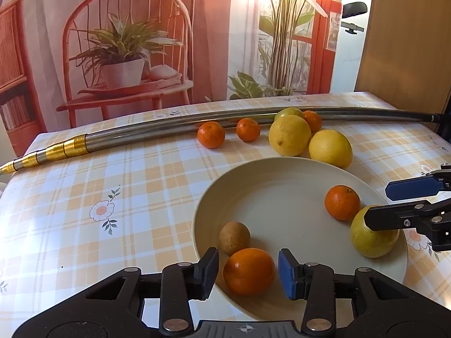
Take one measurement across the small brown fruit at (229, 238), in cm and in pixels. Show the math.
Real size ≈ 2.7 cm
Edges: (218, 244), (248, 229)
Size in the image = √((248 − 218)² + (244 − 229)²) = 34 px
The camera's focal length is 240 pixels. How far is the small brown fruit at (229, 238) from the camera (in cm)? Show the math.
Distance = focal length × real size / size in the image = 240 × 2.7 / 34 = 19.1 cm
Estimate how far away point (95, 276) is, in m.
0.176
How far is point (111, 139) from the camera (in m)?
0.314
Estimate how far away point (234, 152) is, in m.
0.327
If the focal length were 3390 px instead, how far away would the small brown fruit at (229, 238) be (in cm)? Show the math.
Distance = focal length × real size / size in the image = 3390 × 2.7 / 34 = 269.2 cm
